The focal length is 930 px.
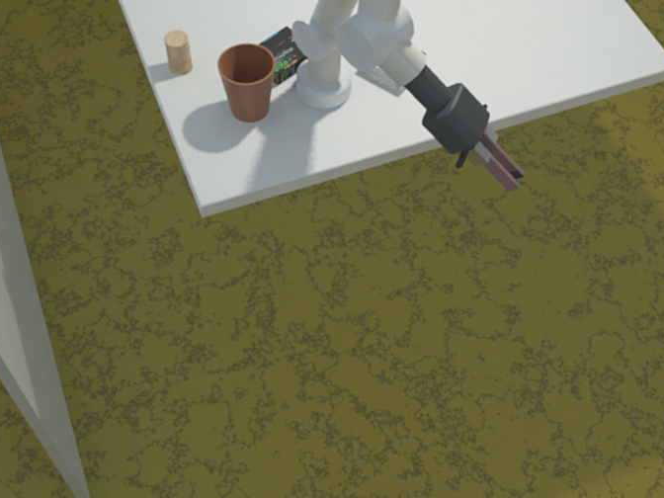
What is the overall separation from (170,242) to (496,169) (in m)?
1.370

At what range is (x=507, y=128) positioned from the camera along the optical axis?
106.36 inches

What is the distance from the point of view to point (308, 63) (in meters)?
1.446

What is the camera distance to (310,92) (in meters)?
1.456

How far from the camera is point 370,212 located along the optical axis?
252.6cm

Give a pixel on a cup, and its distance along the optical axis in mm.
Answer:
[247, 69], 1454 mm

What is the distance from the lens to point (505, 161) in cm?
127.2

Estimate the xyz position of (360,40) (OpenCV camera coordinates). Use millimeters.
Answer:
(34, -254, 1129)

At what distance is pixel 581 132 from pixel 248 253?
1043 mm

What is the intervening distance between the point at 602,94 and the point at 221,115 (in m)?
0.627

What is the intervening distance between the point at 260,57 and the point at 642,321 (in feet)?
4.515

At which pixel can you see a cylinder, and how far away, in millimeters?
[178, 52], 1471 millimeters

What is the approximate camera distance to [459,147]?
4.002 ft

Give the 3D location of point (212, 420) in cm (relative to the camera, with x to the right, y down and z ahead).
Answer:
(-27.9, 40.2, 218.6)

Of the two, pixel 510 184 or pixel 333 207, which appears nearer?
pixel 510 184

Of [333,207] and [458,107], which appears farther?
[333,207]

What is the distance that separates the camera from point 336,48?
1404 mm

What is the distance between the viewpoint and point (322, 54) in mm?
1375

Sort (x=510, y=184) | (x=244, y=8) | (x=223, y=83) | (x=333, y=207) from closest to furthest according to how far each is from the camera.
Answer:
1. (x=510, y=184)
2. (x=223, y=83)
3. (x=244, y=8)
4. (x=333, y=207)
